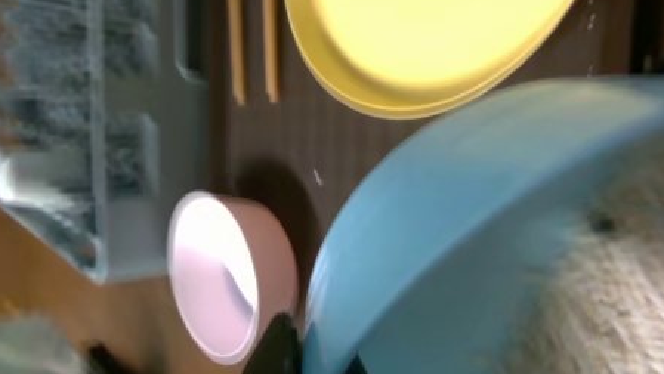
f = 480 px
the spot at <549, 294> camera range	0.102 meters
camera-to-spot at <142, 145> distance	0.368 meters
the spot at <552, 45> → the spot at <117, 337> length	0.607 meters
distance between the spot at <142, 145> and the spot at <340, 113>	0.170 meters
greater camera distance (the spot at <552, 45>, the spot at <354, 153>)	The spot at <354, 153>
depth of the spot at <340, 113>	0.298 meters
distance camera to the spot at <117, 337>	0.611 meters
